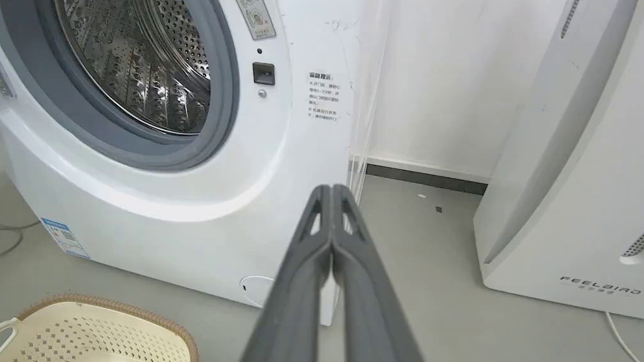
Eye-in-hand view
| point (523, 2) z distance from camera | 0.612 m |
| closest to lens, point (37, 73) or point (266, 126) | Point (266, 126) |
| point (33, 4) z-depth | 0.402 m |
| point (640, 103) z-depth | 0.367 m |
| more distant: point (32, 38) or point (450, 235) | Point (450, 235) |
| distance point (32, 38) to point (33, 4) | 0.045 m |
